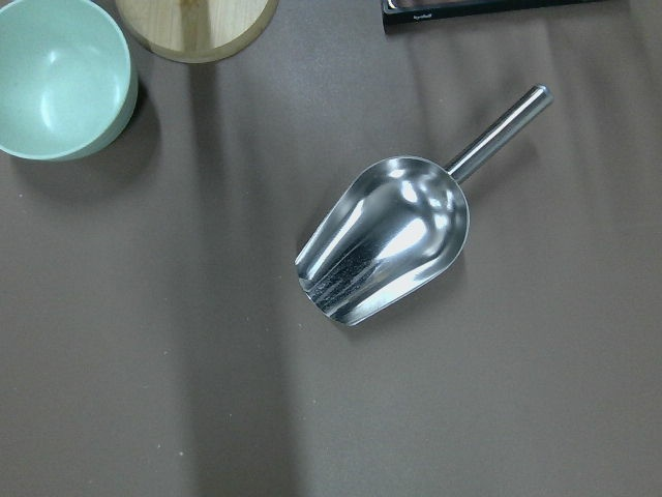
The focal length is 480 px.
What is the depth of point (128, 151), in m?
0.417
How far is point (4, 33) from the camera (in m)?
0.390
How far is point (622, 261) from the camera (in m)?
0.389
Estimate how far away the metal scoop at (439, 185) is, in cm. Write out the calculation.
Physical size ≈ 23.6 cm
Opposite edges: (318, 307), (539, 85)
Apparent size = √((539 − 318)² + (307 − 85)²) = 313 px
Depth = focal length × physical size ÷ apparent size = 480 × 23.6 ÷ 313 = 36.2 cm
